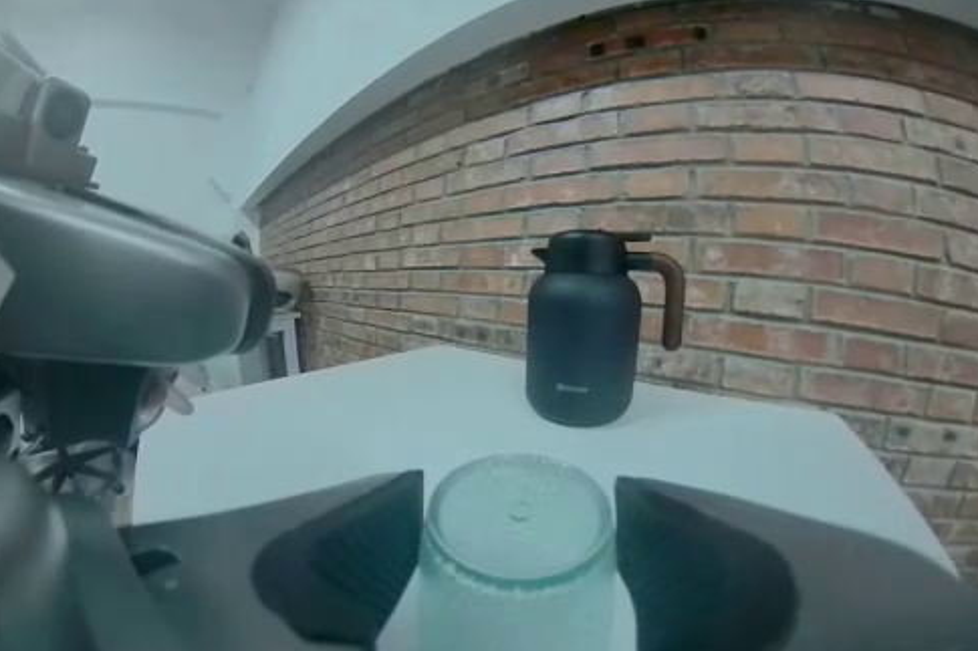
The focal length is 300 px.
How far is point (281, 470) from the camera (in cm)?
22.4
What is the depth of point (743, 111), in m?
0.350
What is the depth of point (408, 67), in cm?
55.3
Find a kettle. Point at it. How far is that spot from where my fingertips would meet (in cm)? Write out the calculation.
Where the fingertips would meet: at (506, 477), depth ~ 10.7 cm
Kettle: at (583, 307), depth ~ 30.5 cm
Ahead = object depth - fingertip depth = 30.5 - 10.7 = 19.8 cm
Right of the fingertips ~ 6.6 cm
Down from the fingertips ~ -8.0 cm
Straight-line distance = sqrt(ahead**2 + right**2 + down**2) = sqrt(19.8**2 + 6.6**2 + (-8.0)**2) = 22.4 cm
